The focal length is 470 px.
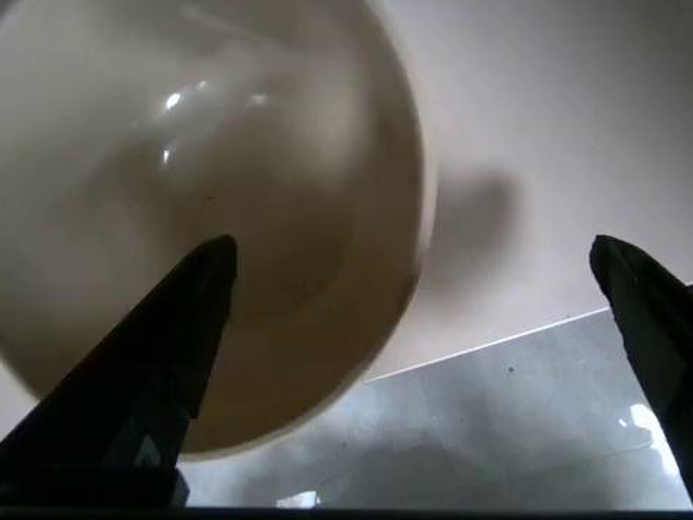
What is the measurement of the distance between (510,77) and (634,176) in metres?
0.06

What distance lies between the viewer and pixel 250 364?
173 millimetres

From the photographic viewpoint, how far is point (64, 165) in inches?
6.80

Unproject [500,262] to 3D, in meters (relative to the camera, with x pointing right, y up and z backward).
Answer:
(0.060, -0.001, -0.180)

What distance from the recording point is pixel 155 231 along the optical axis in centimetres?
19.1

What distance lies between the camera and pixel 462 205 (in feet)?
0.60

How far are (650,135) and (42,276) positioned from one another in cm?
22.5

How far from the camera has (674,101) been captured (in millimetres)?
160

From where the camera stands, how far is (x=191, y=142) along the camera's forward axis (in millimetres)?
186

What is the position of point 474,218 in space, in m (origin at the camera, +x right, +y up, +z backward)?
(0.050, 0.016, -0.182)

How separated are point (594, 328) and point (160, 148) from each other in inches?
21.01

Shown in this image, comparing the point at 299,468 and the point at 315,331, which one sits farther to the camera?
the point at 299,468

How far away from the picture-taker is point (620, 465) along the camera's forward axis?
54.1 cm

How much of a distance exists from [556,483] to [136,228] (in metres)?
0.58

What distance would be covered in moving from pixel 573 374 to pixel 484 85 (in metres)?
0.48

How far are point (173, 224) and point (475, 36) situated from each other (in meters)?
0.14

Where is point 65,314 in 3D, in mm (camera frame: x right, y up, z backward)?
(-102, -20, -178)

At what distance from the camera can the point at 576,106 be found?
172 millimetres

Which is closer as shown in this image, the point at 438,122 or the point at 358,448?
the point at 438,122

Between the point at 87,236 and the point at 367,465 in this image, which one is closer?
the point at 87,236

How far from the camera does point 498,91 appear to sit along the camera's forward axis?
180 millimetres
